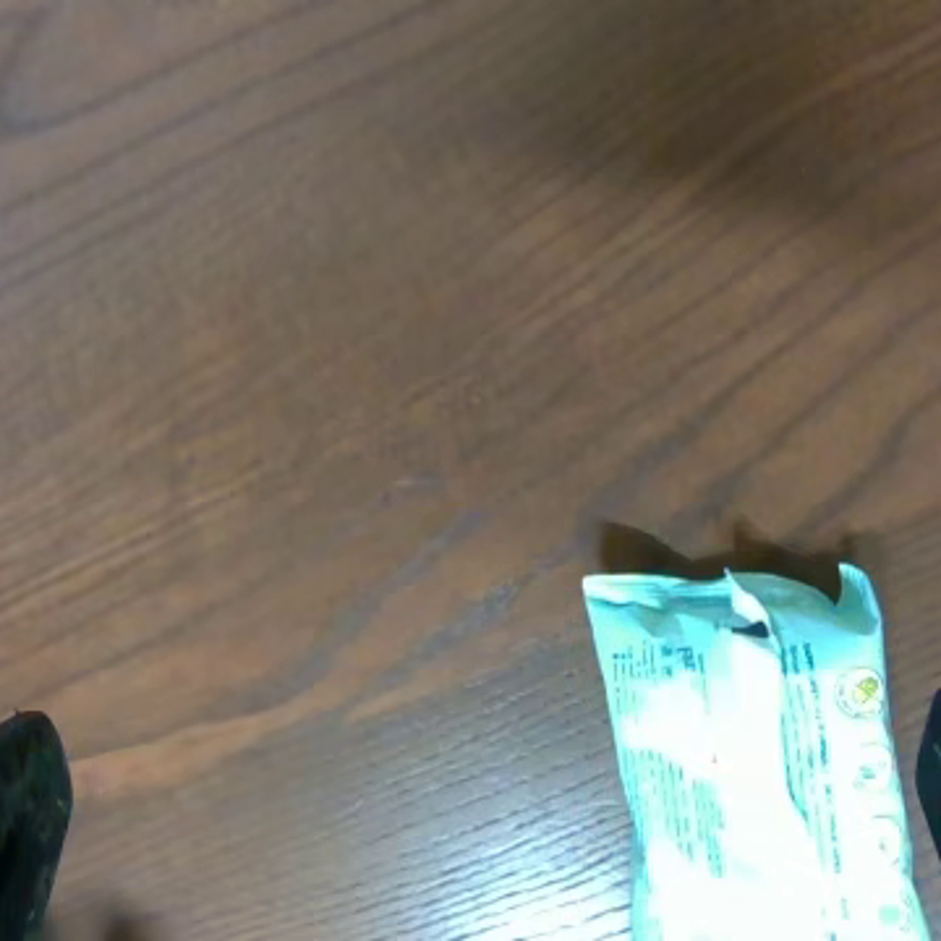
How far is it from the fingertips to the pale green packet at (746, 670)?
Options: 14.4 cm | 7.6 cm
14.4 cm
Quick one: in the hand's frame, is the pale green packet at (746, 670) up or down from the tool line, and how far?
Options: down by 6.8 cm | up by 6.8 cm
down by 6.8 cm
